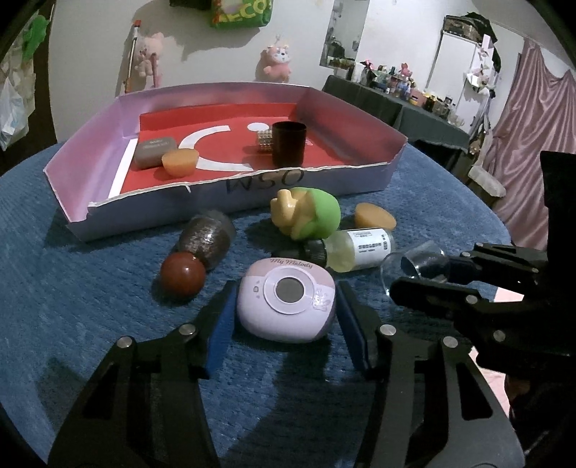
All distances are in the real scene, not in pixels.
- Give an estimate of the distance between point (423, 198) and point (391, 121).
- about 37 inches
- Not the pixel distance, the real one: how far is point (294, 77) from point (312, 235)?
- about 58 inches
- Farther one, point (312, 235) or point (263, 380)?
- point (312, 235)
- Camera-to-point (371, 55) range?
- about 48 inches
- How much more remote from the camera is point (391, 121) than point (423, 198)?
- about 28 inches
